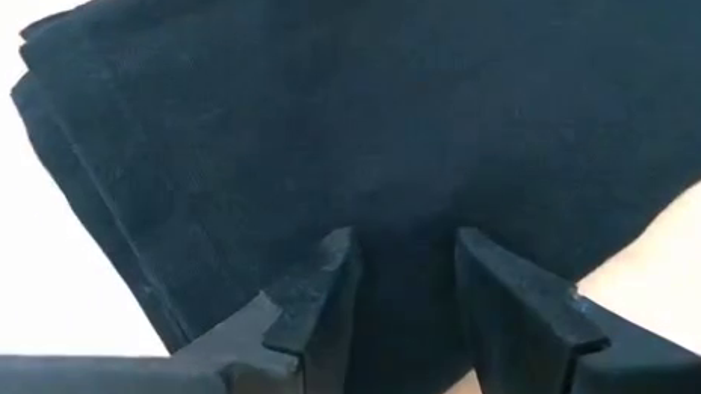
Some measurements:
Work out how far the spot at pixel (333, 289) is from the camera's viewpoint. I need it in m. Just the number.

0.078

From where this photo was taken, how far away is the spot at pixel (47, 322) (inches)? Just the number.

4.5

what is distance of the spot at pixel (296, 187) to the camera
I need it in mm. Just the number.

119

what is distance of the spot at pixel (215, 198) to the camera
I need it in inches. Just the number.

4.7

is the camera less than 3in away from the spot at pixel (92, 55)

no

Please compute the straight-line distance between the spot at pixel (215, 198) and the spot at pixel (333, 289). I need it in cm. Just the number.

5.3

